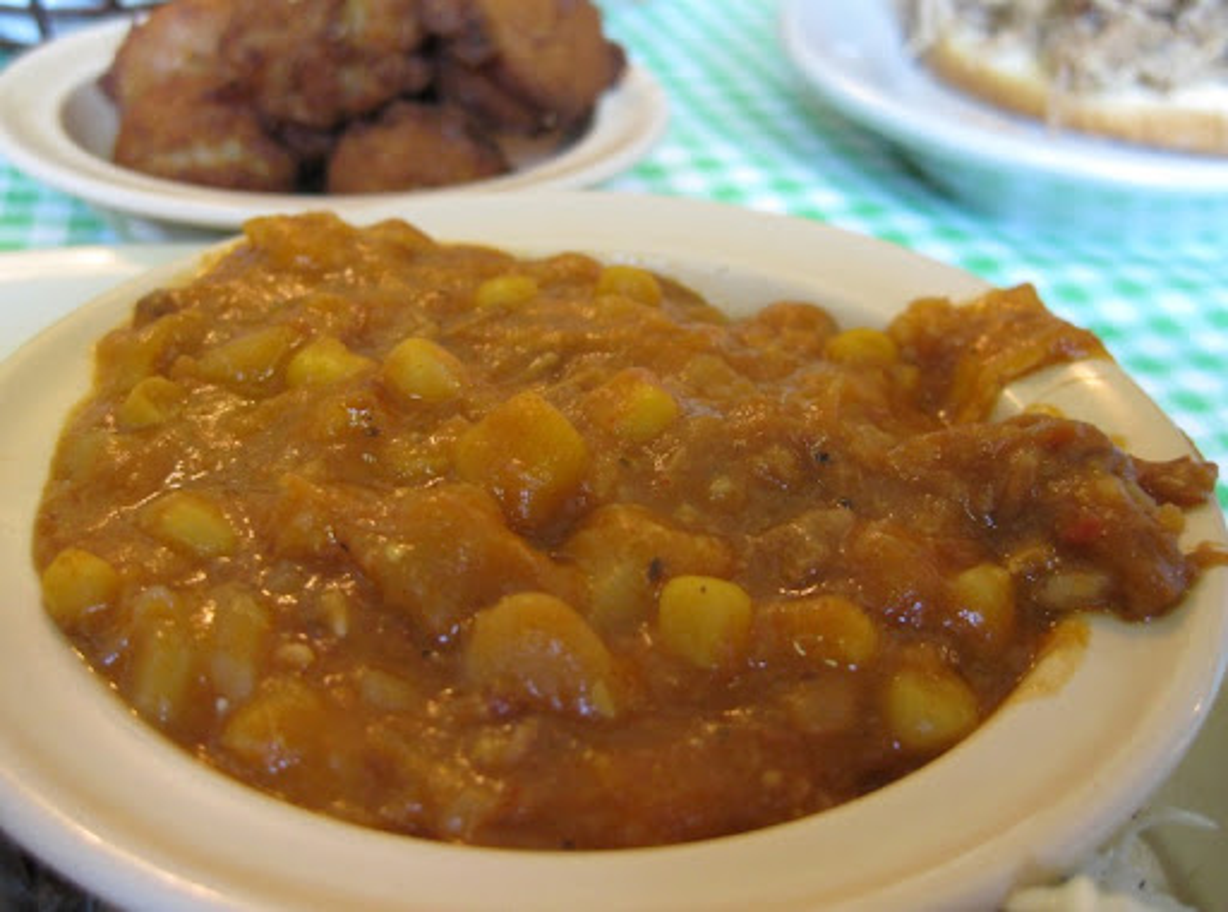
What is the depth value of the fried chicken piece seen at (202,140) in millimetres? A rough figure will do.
305 mm
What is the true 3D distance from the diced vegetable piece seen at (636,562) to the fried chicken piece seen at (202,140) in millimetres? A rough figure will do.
167 mm
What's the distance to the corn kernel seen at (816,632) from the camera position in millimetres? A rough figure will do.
168 mm
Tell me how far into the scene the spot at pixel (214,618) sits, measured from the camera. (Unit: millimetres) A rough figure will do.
165 mm
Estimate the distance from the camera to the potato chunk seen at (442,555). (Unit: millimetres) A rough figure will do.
167 mm
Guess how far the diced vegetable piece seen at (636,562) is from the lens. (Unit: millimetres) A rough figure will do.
170 mm
